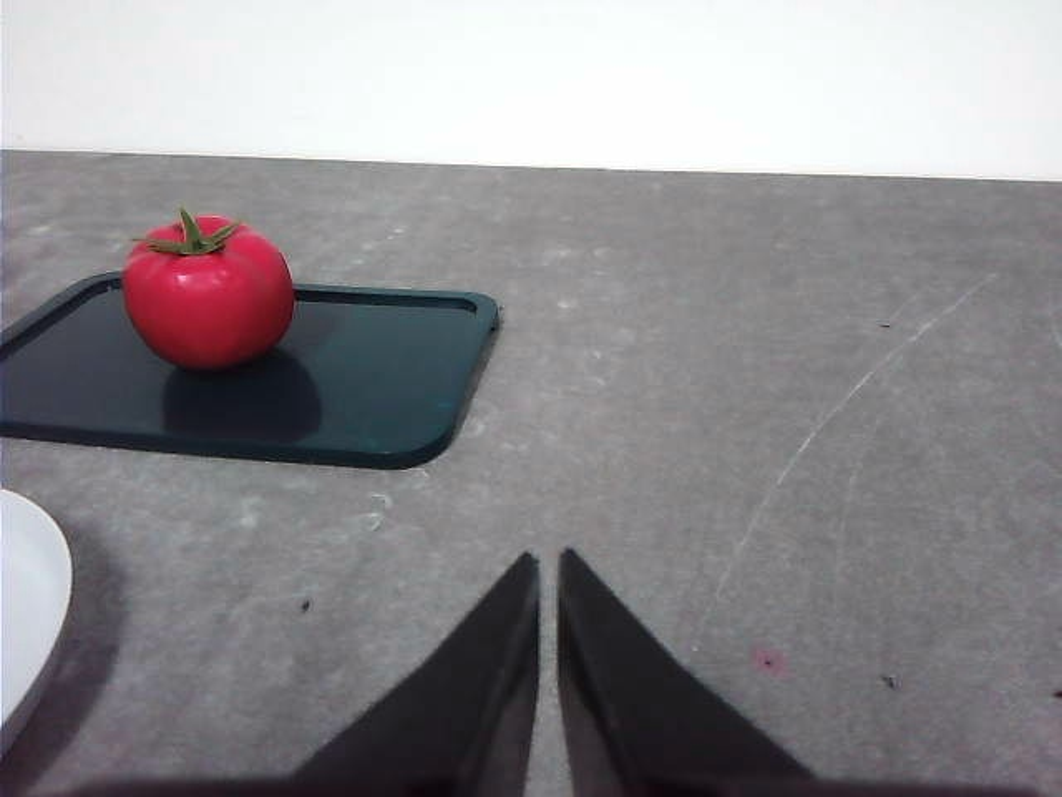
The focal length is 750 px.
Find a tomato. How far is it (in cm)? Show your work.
Location: (208, 291)
Edges: (143, 336), (274, 246)
Span in the image = sqrt((274 - 143)**2 + (336 - 246)**2) = 159 px
Physical span ~ 7.7 cm
Distance from the camera = focal length * physical span / span in the image = 750 * 7.7 / 159 = 36.3 cm
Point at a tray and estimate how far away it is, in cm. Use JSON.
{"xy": [367, 382], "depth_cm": 38.1}
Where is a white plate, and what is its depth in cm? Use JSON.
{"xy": [35, 555], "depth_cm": 26.9}
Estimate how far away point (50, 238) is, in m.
0.556
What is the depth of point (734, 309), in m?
0.456
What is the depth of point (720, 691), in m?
0.236
